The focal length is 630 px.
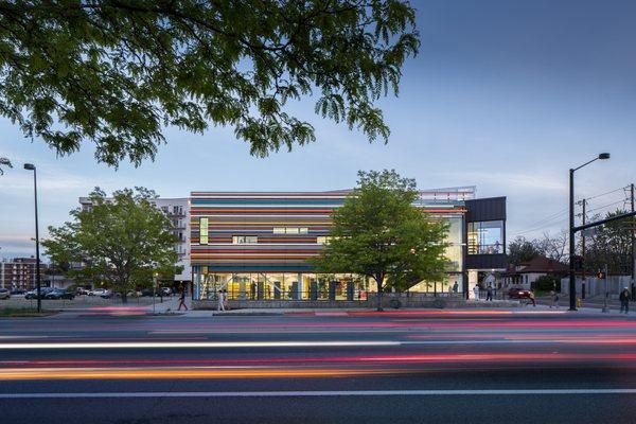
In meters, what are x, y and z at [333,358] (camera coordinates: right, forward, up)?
(0.32, 12.95, -3.02)

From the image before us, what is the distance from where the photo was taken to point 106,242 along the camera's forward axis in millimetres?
43438

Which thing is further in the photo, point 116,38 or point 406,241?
point 406,241

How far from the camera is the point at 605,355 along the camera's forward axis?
13891 millimetres

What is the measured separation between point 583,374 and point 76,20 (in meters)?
9.83

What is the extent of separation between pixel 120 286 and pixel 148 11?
1617 inches

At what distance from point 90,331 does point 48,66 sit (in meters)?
16.2

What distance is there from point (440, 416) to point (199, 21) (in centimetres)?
547

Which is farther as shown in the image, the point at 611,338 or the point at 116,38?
the point at 611,338

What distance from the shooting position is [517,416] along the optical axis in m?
7.94

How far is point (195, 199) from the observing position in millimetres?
47625

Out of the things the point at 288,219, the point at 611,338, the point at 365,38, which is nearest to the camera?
the point at 365,38

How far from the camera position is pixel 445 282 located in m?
43.7

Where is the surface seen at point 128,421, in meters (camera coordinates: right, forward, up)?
(-2.33, 7.75, -2.58)

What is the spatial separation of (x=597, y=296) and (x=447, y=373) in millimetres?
66509

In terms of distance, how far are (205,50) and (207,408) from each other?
15.4ft

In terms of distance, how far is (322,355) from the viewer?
1345 cm

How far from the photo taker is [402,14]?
570 centimetres

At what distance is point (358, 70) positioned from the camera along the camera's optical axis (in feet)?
20.2

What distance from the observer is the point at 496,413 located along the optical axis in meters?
8.04

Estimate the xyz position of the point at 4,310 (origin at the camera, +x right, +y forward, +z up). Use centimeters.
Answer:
(-1817, 3653, -569)

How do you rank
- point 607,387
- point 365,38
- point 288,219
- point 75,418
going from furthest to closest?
point 288,219, point 607,387, point 75,418, point 365,38

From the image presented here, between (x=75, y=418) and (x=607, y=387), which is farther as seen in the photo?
(x=607, y=387)
